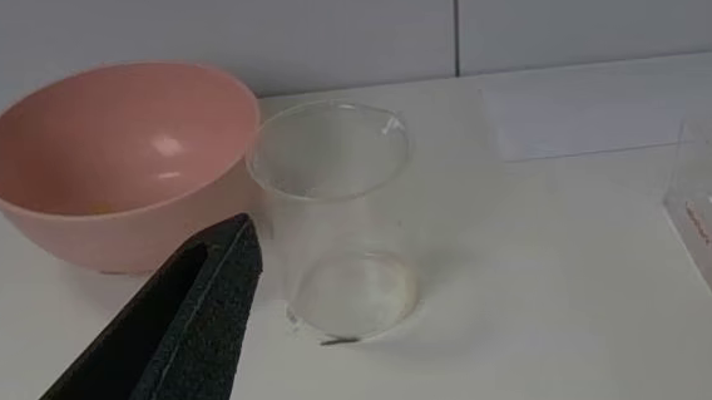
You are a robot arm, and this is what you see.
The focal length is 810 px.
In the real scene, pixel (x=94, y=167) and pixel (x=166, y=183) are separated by 4.1 cm, point to point.
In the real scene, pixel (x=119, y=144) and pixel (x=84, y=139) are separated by 1.9 cm, point to point.
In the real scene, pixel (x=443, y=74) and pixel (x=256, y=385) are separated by 31.0 cm, point to point.
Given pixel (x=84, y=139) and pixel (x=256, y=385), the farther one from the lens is pixel (x=84, y=139).
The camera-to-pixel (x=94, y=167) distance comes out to 52.9 cm.
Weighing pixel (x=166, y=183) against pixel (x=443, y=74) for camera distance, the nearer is pixel (x=166, y=183).
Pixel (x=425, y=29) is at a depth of 61.1 cm.
